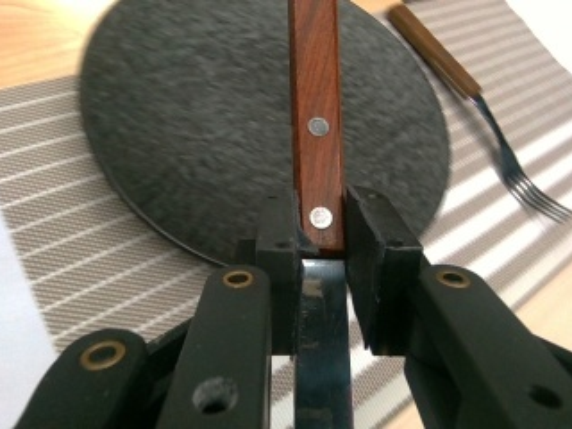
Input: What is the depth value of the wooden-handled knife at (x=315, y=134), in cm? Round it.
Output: Looks like 10 centimetres.
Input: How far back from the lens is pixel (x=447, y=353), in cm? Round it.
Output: The depth is 6 centimetres.
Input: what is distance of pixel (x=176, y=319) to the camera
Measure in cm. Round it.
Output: 17 centimetres from the camera.
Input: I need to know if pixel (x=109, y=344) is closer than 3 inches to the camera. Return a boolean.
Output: true
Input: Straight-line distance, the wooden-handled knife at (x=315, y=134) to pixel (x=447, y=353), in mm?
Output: Close to 60 millimetres.
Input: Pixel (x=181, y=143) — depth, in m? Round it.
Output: It's 0.20 metres away.
